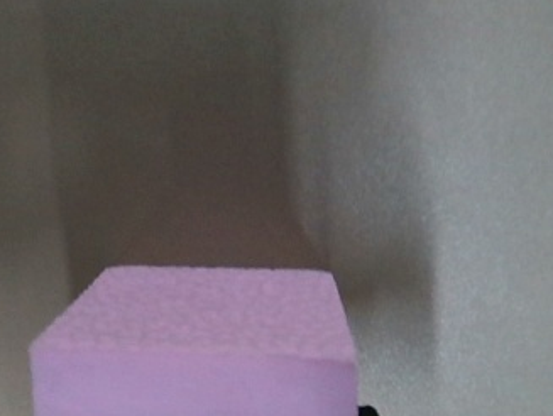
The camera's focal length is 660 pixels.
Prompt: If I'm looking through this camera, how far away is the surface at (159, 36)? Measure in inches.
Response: 6.3

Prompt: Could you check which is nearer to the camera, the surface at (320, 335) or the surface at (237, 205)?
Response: surface at (320, 335)

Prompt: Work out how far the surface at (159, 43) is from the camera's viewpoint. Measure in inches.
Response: 6.4

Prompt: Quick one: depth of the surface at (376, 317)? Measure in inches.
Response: 6.9

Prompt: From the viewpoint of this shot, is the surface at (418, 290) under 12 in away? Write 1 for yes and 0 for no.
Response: 1

